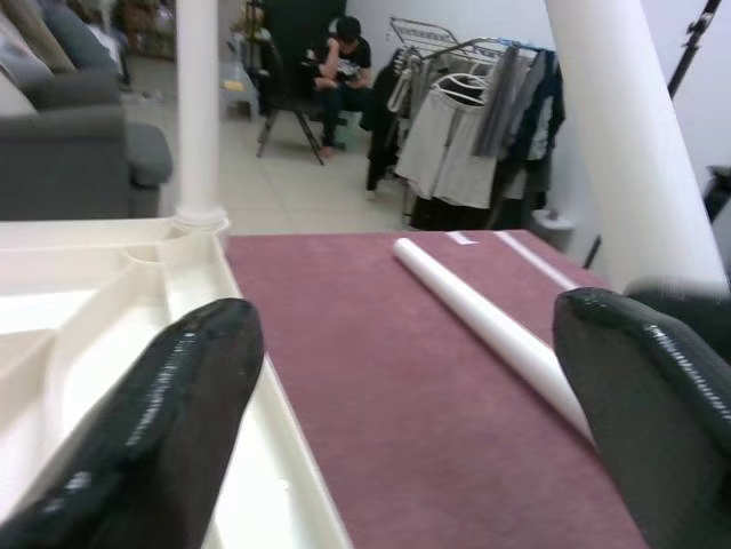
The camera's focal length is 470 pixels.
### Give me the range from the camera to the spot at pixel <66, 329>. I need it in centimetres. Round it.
~31 cm

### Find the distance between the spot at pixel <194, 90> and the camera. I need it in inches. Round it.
~16 in

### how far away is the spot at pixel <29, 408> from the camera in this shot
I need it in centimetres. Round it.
~27 cm

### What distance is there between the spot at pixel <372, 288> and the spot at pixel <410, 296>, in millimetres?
~42 mm

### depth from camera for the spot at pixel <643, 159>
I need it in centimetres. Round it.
~20 cm

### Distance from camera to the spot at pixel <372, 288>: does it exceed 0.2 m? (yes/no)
Yes

